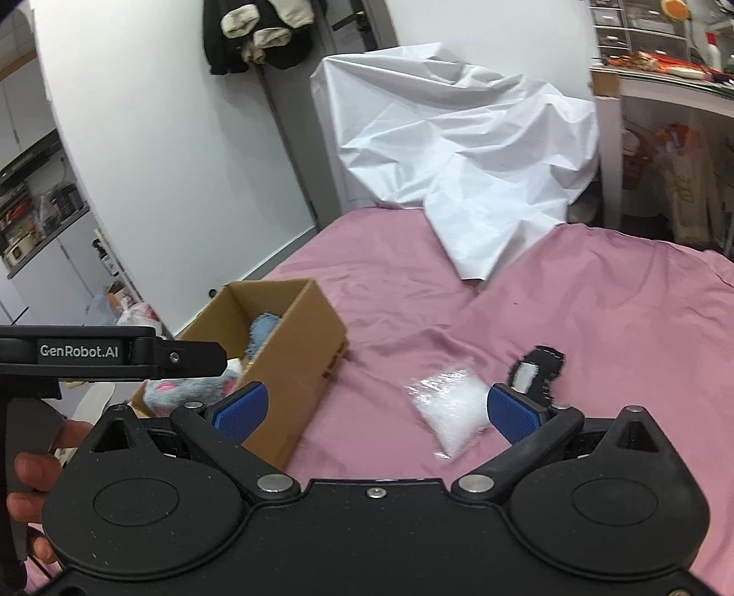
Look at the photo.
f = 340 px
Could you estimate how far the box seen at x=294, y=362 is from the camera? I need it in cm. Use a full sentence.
The distance from the camera to the box seen at x=294, y=362 is 29.3 cm.
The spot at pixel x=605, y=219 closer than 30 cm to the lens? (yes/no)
no
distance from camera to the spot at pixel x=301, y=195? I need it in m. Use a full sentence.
Along the camera's viewing axis, the spot at pixel x=301, y=195 is 1.634 m out.
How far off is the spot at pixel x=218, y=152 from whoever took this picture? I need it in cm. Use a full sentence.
The distance between the lens and the spot at pixel x=218, y=152 is 125.2 cm.
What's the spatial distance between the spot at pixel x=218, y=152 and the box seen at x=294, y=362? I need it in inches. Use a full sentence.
The Euclidean distance from the spot at pixel x=218, y=152 to the box seen at x=294, y=362 measures 52.3 in.
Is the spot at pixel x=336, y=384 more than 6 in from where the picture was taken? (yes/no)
yes
